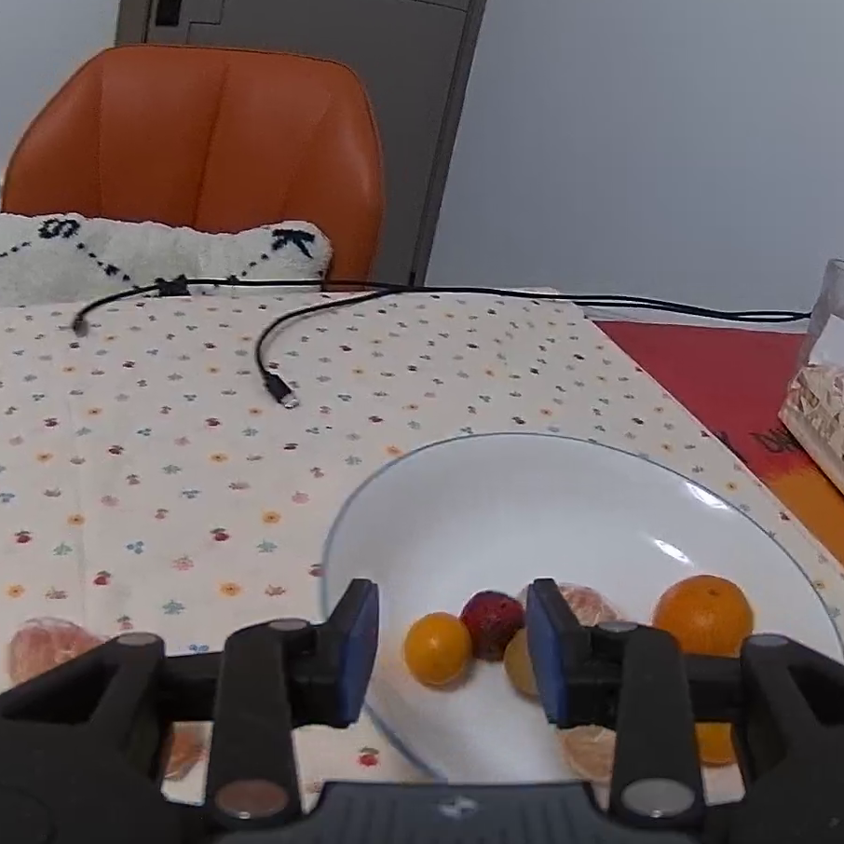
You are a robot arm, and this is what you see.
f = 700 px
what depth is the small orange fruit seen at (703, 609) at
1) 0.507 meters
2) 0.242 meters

2)

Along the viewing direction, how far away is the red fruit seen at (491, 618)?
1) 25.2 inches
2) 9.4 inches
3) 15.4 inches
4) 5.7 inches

2)

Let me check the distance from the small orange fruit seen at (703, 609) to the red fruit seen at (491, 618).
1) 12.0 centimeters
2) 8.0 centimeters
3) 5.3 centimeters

2)

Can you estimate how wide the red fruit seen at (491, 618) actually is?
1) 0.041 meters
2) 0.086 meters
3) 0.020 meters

3)

